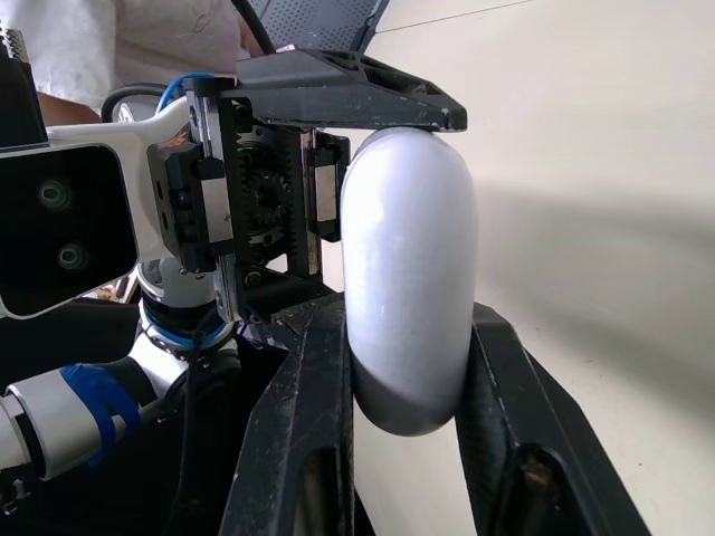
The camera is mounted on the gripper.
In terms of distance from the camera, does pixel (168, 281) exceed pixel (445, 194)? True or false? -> true
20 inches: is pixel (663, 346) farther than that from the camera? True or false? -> false
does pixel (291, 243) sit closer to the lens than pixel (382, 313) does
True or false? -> false
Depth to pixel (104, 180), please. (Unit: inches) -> 5.0
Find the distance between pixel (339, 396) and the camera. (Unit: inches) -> 2.5
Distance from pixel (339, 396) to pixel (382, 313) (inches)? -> 0.5
